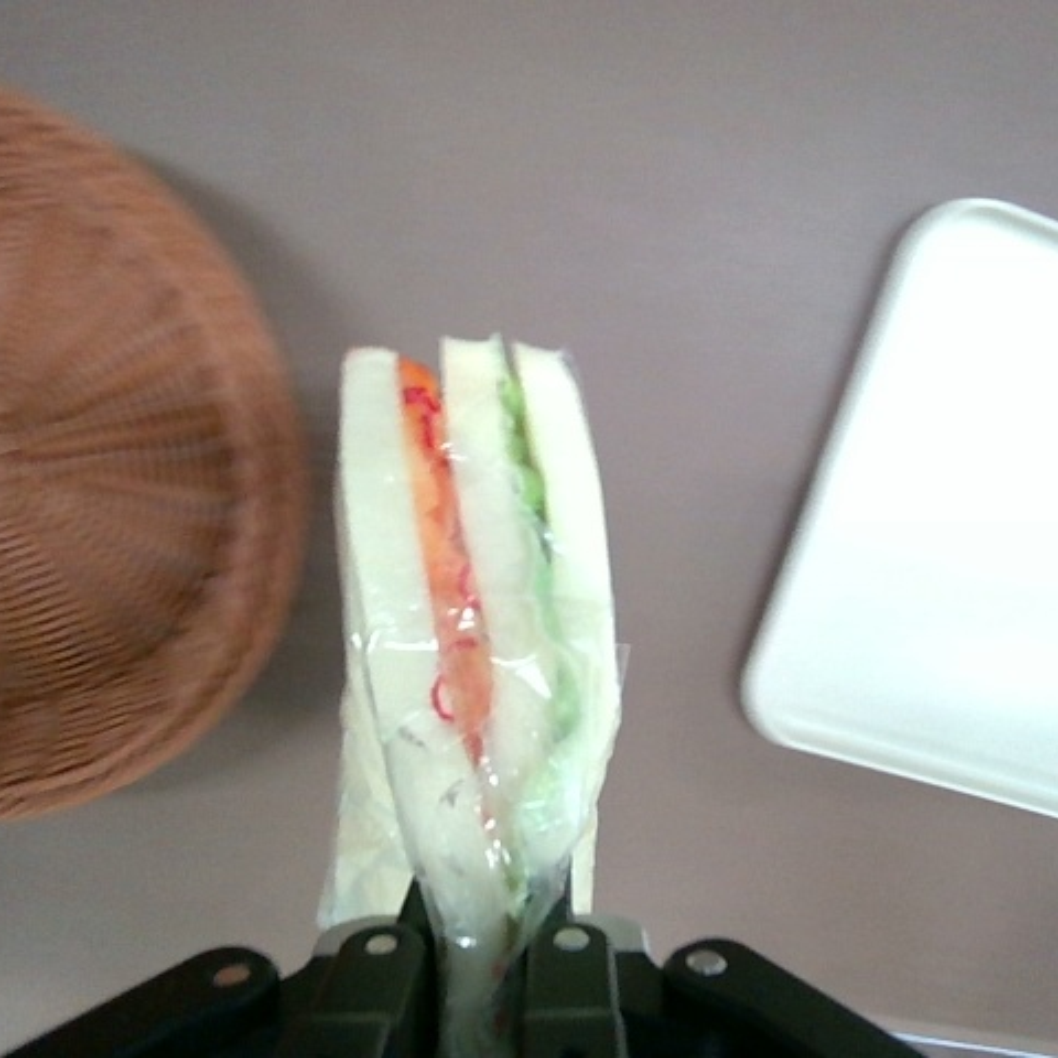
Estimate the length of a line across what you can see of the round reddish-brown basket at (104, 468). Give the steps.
Real size ≈ 25.0 cm
Edges: (104, 144), (104, 792)
Size in the image = 792 - 144 = 648 px
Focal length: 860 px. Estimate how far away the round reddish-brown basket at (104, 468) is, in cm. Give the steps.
Depth = focal length × real size / size in the image = 860 × 25.0 / 648 = 33.2 cm
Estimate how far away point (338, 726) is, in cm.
40.9
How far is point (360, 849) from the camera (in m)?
0.157
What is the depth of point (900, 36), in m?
0.360
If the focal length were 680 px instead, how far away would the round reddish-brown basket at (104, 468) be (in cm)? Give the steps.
Depth = focal length × real size / size in the image = 680 × 25.0 / 648 = 26.2 cm
